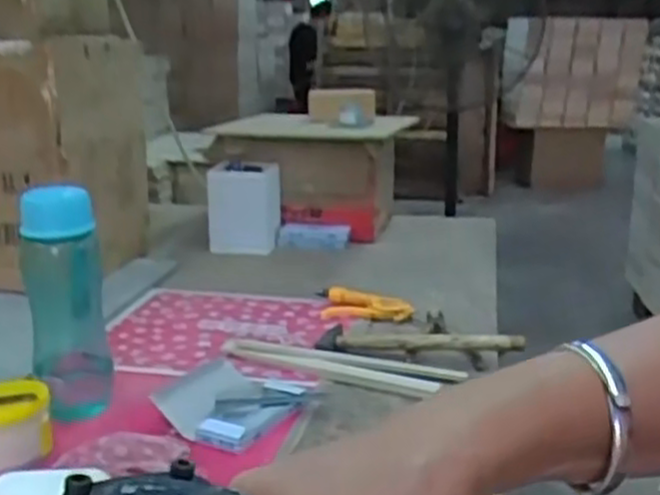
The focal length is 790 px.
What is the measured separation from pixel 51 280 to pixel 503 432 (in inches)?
24.28

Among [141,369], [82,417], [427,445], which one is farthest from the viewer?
[141,369]

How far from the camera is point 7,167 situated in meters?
1.084

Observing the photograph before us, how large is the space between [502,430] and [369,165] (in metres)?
1.149

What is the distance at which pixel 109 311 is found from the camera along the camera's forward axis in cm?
112.7

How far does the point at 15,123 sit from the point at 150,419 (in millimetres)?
490

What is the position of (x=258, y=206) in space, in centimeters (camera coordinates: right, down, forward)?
(-12.8, -7.4, 141.5)

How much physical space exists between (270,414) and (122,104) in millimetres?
650

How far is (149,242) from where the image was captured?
135.8 centimetres

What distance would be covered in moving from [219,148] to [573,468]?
124.5cm

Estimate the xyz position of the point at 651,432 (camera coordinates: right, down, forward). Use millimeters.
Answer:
(128, 74, 311)

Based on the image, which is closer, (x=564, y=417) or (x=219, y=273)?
(x=564, y=417)

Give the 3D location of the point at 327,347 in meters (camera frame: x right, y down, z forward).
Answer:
(-0.004, 0.122, 0.960)

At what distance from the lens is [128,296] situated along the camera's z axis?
1187 mm

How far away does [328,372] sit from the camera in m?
0.911

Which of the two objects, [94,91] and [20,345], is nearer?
[20,345]

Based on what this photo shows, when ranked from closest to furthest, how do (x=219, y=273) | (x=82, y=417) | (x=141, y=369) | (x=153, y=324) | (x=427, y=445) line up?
(x=427, y=445) → (x=82, y=417) → (x=141, y=369) → (x=153, y=324) → (x=219, y=273)

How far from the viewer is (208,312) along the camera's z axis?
1.120 metres

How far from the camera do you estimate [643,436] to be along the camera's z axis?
1.024ft

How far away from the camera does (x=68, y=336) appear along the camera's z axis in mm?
837

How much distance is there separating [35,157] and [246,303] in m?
0.348

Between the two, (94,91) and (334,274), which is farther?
(334,274)

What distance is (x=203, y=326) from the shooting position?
41.93 inches
